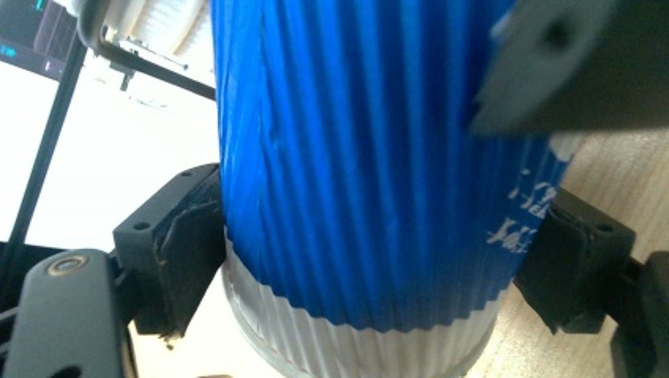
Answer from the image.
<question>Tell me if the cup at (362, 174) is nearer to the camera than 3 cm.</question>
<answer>no</answer>
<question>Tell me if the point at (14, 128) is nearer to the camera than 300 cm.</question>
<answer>yes</answer>
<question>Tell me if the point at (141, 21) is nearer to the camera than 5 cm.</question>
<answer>no</answer>
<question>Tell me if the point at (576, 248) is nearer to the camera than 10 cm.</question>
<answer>yes</answer>
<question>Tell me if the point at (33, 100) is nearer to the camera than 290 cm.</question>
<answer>yes</answer>
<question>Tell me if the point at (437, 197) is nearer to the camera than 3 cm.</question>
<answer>no</answer>
